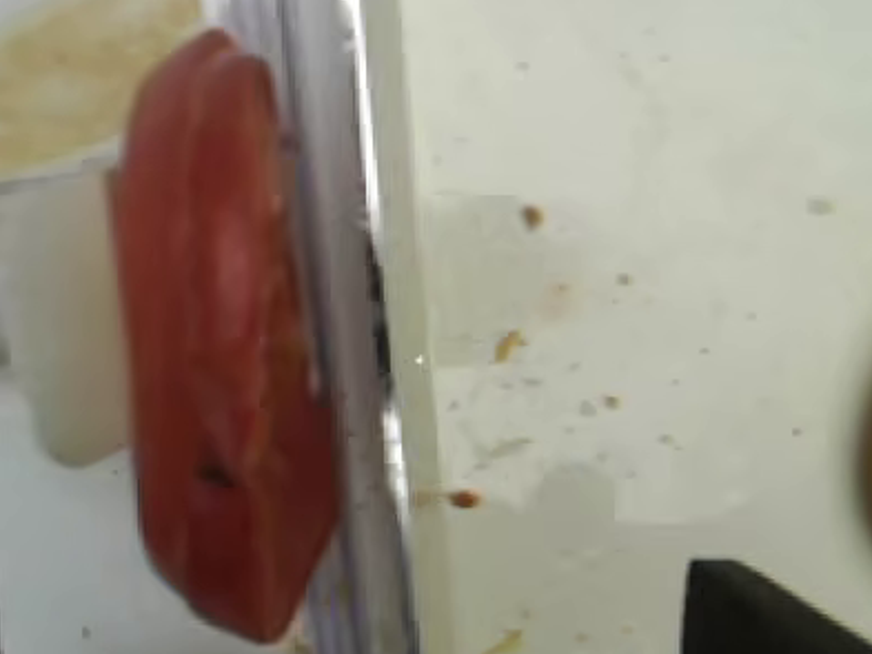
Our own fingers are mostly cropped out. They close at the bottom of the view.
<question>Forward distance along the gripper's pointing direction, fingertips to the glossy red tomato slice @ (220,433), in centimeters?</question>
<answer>3.2</answer>
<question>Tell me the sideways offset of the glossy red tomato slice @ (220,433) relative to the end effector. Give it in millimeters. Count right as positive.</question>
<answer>-16</answer>
